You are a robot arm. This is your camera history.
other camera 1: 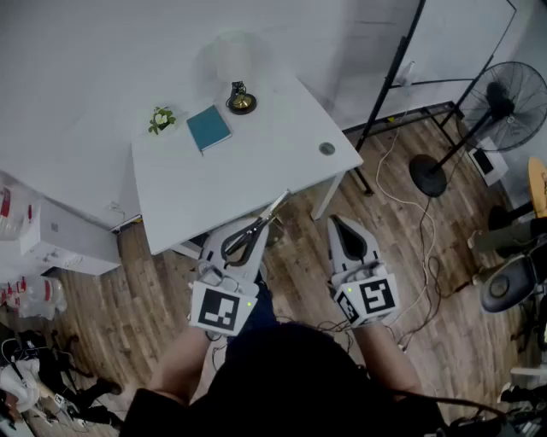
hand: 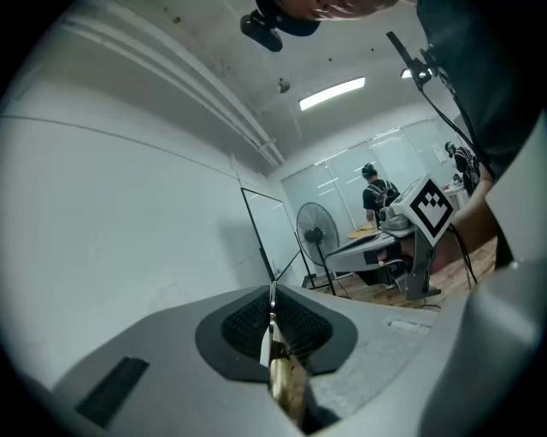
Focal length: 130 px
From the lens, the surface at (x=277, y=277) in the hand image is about 1.1 meters away.
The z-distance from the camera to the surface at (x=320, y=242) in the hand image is 1.5 meters.
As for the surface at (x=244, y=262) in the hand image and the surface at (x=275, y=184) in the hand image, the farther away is the surface at (x=275, y=184) in the hand image.
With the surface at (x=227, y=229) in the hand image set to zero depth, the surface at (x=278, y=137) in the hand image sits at 1.8 meters.
